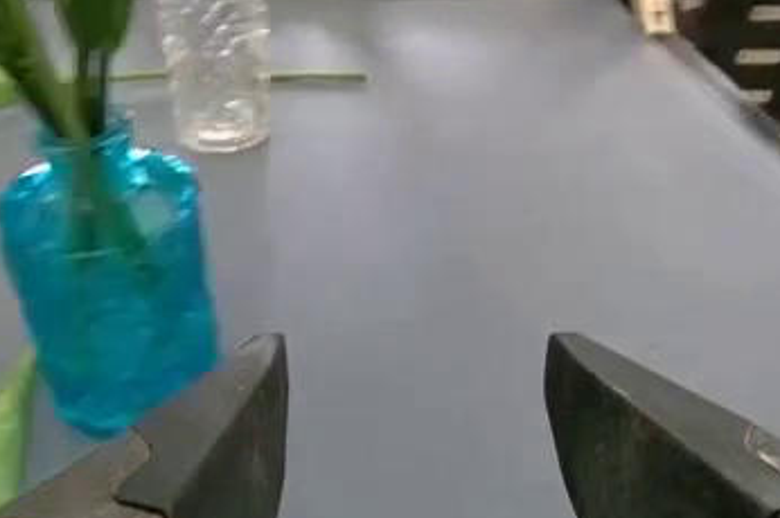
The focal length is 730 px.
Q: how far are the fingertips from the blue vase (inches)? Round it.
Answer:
6in
